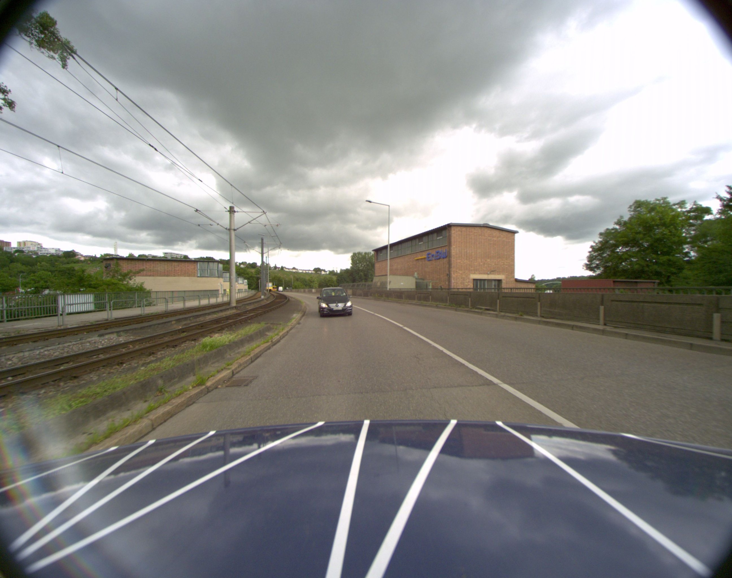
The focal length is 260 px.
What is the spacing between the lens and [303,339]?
8.70 meters

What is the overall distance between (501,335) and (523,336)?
581mm

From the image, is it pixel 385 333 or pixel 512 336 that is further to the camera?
pixel 385 333

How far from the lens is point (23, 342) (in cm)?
826

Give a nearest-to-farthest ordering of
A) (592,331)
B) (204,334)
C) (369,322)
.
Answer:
(592,331) < (204,334) < (369,322)

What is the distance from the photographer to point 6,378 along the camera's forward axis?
16.7 ft

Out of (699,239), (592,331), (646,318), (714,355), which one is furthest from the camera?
(699,239)

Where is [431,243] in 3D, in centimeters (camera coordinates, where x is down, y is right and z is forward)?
(-643, 867, 3463)

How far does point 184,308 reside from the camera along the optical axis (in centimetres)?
1940

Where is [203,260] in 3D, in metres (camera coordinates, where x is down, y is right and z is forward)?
(-4.56, -23.87, 37.38)

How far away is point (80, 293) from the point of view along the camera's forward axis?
56.1 feet

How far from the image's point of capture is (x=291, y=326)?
10.9 m

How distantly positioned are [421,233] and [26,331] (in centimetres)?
3428

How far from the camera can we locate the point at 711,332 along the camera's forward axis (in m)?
5.08

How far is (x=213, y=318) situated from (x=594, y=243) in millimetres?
54735

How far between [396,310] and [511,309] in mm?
7619

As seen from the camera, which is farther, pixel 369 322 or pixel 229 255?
pixel 229 255

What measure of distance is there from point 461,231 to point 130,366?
3170 cm

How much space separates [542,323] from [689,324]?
358 cm

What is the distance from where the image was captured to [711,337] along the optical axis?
509 centimetres

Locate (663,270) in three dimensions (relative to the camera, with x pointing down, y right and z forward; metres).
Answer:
(-2.54, 35.31, 30.63)

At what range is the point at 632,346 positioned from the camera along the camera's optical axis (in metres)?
6.00

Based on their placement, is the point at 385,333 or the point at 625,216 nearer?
the point at 385,333
